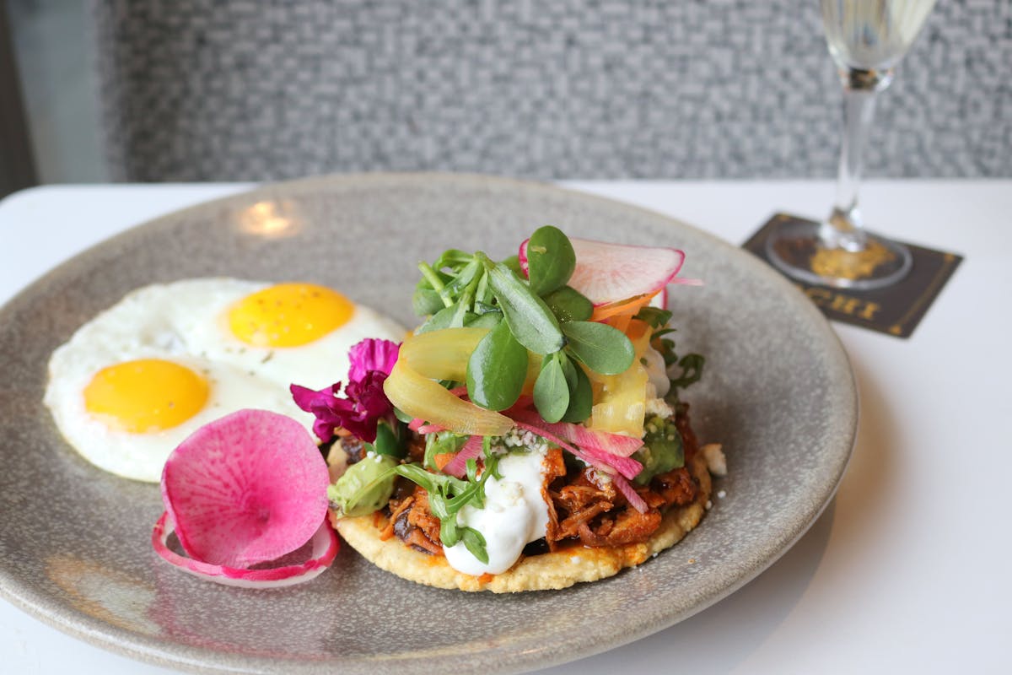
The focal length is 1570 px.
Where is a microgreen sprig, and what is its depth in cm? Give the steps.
Pixel: (524, 325)
Endpoints: (423, 262), (616, 374)
Apparent span = √((616 − 423)² + (374 − 262)²) = 223 px
True span ≈ 6.9 cm
Depth = focal length × true span / apparent span = 1570 × 6.9 / 223 = 48.6 cm
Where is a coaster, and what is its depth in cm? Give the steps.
Pixel: (880, 300)
Endpoints: (744, 246), (934, 299)
Apparent span = √((934 − 744)² + (299 − 246)²) = 197 px
True span ≈ 8.4 cm
Depth = focal length × true span / apparent span = 1570 × 8.4 / 197 = 66.9 cm
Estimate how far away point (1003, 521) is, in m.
0.530
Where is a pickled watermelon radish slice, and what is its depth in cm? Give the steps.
Pixel: (250, 576)
Endpoints: (155, 549), (329, 564)
Apparent span = √((329 − 155)² + (564 − 549)²) = 175 px
True span ≈ 5.7 cm
Depth = focal length × true span / apparent span = 1570 × 5.7 / 175 = 51.1 cm
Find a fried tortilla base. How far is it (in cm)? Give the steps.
Pixel: (530, 564)
Endpoints: (363, 556), (699, 519)
Apparent span = √((699 − 363)² + (556 − 519)²) = 338 px
True span ≈ 10.7 cm
Depth = focal length × true span / apparent span = 1570 × 10.7 / 338 = 49.7 cm
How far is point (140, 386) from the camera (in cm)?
59.3
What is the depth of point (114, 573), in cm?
51.0
